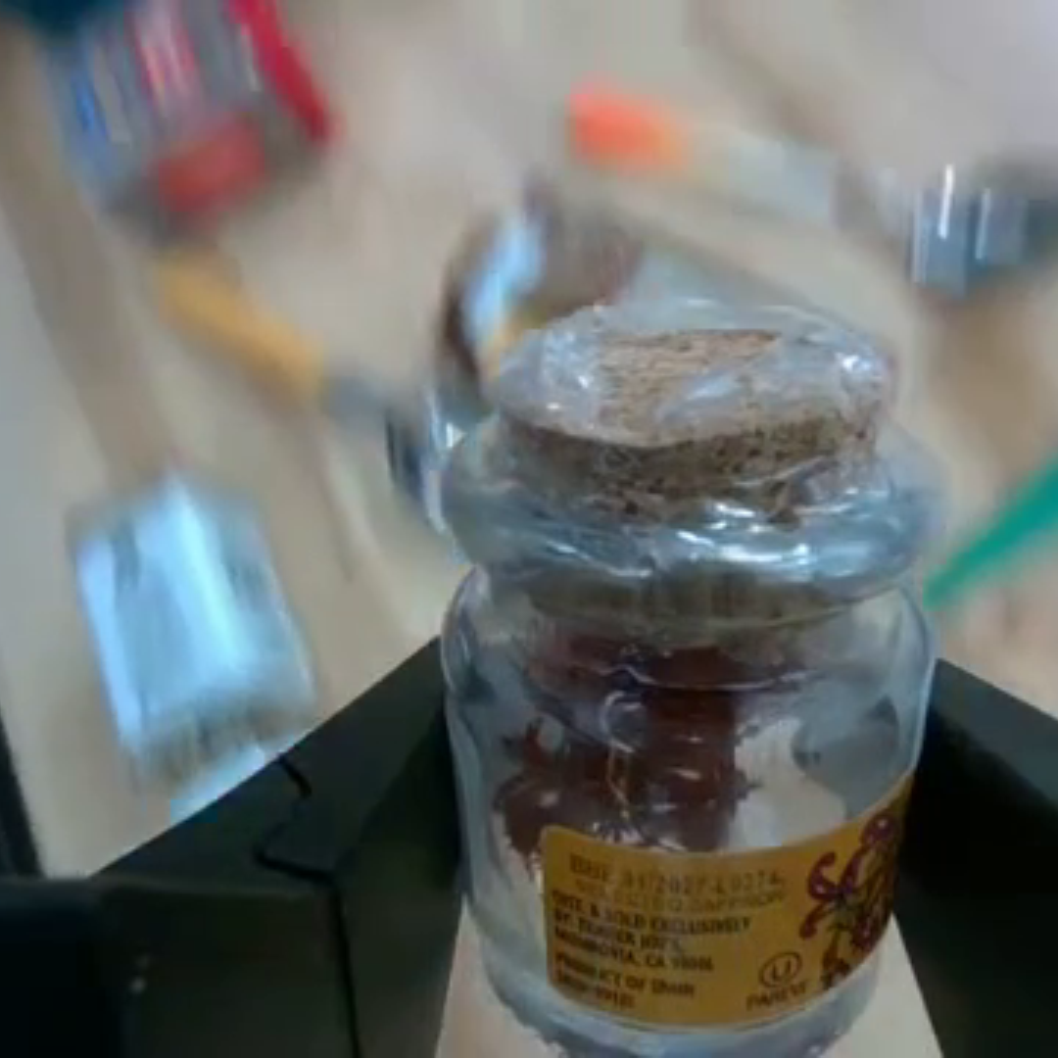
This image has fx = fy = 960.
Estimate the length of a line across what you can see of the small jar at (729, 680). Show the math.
Physical span ≈ 3.7 cm
Endpoints: (448, 680), (930, 680)
Span in pixels = 930 - 448 = 482 px
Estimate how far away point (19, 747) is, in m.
0.31
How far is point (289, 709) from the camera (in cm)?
26.5
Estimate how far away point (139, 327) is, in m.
0.35
